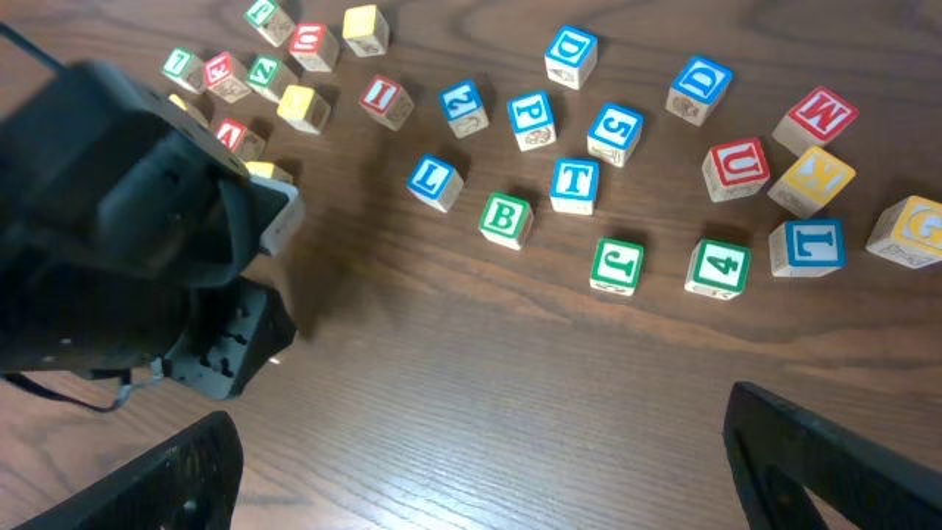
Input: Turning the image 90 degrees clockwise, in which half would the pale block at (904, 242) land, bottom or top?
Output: Bottom
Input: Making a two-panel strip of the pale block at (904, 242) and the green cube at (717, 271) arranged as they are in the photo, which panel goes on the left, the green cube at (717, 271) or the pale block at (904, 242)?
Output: The green cube
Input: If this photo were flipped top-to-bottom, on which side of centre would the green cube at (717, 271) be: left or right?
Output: Right
